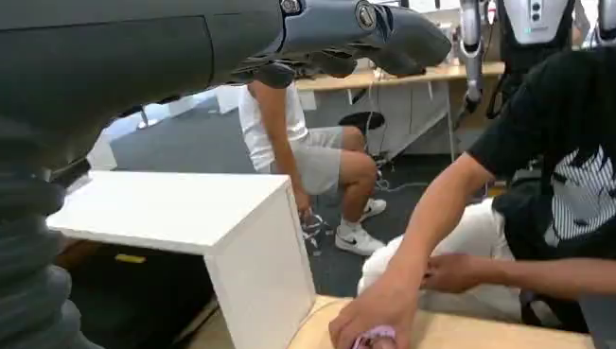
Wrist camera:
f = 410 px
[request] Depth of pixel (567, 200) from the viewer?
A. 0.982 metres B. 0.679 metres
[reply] B
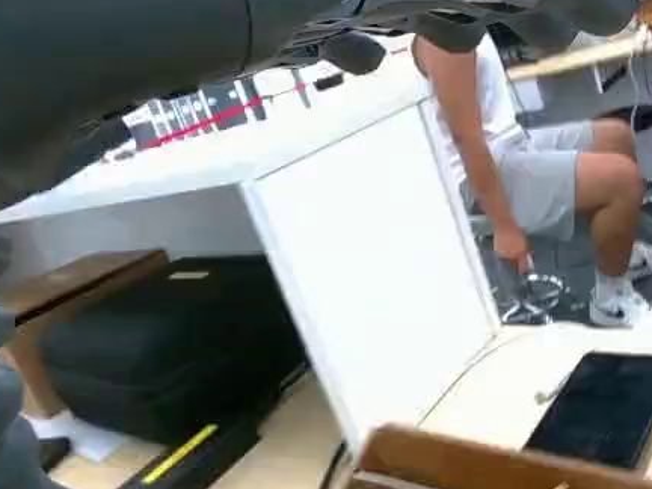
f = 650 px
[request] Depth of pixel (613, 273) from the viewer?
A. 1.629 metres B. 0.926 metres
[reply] A
